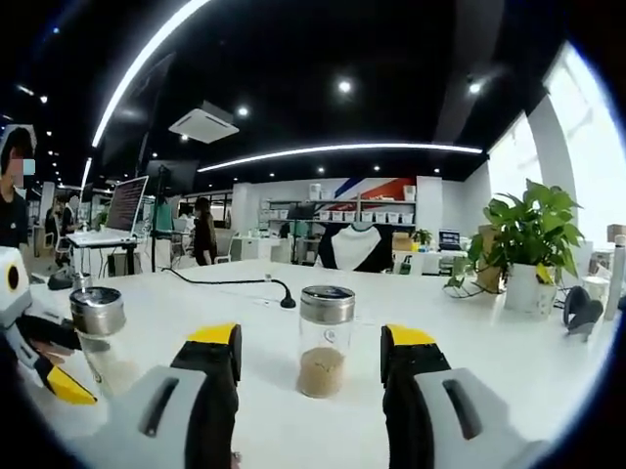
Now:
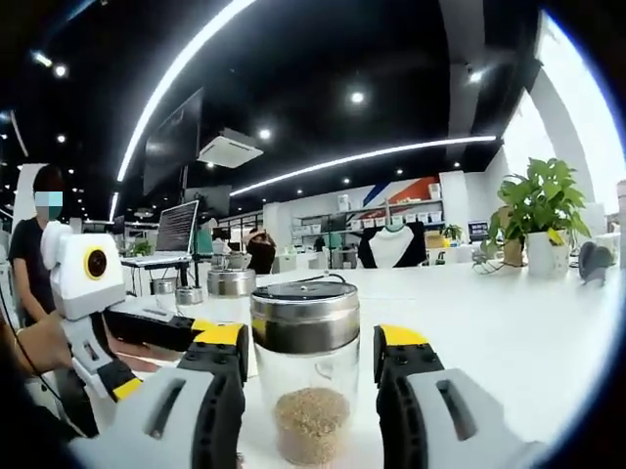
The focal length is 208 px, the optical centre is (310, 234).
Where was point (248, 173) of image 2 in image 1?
[222, 150]
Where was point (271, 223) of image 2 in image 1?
[239, 203]
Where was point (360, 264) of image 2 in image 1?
[319, 261]
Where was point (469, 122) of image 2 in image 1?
[458, 131]
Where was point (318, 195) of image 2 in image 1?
[290, 181]
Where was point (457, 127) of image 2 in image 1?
[443, 134]
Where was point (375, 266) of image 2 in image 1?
[335, 266]
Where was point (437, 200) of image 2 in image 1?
[411, 203]
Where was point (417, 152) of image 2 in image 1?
[397, 152]
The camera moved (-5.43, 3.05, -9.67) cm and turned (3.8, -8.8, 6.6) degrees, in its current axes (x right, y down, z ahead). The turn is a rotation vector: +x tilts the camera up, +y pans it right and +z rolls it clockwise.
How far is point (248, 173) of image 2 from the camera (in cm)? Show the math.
Match in image 1: (222, 150)
Lens distortion: too large to triangulate
Estimated depth ≈ 481.8 cm
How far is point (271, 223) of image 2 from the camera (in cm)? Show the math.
Match in image 1: (239, 203)
Lens distortion: small
Corrected for the turn = (239, 203) rotated by (-3.8, 8.8, -6.6) degrees = (271, 224)
Parallax in y = 224 - 223 = 1 px, too small to triangulate
Estimated depth ≈ 566.8 cm
